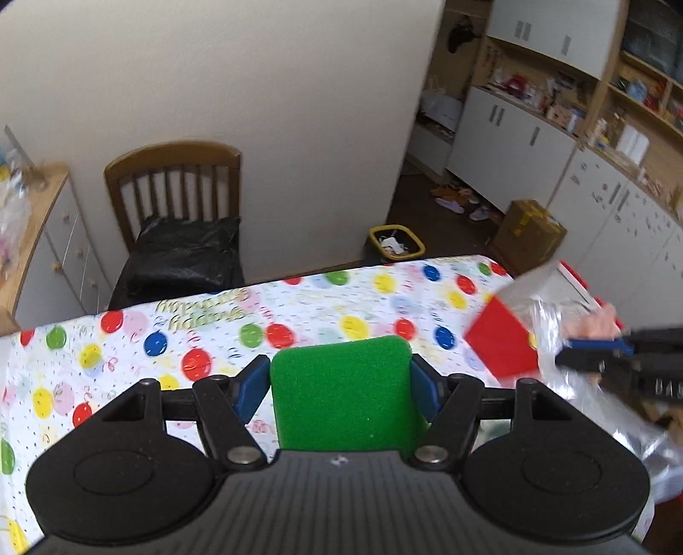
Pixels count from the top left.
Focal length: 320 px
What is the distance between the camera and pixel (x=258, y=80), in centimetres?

82.3 centimetres.

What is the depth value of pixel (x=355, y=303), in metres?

0.524 metres.

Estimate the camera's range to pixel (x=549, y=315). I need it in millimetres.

196 millimetres.

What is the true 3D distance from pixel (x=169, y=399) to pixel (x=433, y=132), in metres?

3.024 metres.

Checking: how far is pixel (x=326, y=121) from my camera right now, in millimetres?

1032 millimetres.

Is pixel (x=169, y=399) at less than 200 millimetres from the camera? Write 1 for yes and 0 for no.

1

